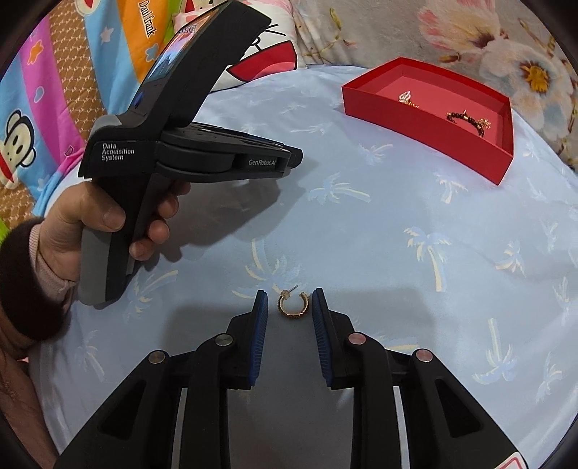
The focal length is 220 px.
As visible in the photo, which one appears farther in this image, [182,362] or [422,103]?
[422,103]

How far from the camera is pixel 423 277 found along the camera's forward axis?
12.8 cm

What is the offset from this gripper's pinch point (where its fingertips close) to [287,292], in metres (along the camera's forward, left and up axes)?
(0.003, 0.003, 0.007)

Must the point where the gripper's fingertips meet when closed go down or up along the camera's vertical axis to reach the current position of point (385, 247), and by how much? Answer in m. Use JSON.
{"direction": "up", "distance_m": 0.033}

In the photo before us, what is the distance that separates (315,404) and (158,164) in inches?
5.51

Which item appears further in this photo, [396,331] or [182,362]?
[396,331]

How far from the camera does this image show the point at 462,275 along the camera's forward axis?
0.12 meters

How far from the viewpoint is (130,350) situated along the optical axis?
113 mm

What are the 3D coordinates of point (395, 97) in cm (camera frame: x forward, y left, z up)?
(29.2, -18.0, 24.7)

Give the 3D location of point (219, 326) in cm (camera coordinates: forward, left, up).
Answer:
(12.3, 4.3, -5.1)

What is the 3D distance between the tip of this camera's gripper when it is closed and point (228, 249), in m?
0.06

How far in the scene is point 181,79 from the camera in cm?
7.1

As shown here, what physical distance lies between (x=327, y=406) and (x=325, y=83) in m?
0.49

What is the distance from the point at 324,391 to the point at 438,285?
0.10 meters

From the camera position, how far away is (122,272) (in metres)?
0.12

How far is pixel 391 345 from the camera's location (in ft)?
0.35

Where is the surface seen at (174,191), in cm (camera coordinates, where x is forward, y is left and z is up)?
(12.9, 7.5, 3.3)

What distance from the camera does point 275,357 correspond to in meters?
0.11

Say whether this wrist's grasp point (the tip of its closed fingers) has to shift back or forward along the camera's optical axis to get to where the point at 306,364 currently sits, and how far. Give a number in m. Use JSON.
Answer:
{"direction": "back", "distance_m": 0.024}

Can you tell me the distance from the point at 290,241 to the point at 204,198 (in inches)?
3.82

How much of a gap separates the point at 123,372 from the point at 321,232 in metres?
0.18

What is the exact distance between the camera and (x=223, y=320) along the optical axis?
0.12 meters

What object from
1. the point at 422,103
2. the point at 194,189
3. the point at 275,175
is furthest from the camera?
the point at 422,103

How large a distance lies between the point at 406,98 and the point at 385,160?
18.3cm

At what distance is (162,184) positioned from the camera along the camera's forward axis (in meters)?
0.12

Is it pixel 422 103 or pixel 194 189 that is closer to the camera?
pixel 194 189

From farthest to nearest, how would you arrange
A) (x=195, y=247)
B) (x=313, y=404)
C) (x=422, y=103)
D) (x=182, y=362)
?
(x=422, y=103)
(x=195, y=247)
(x=313, y=404)
(x=182, y=362)
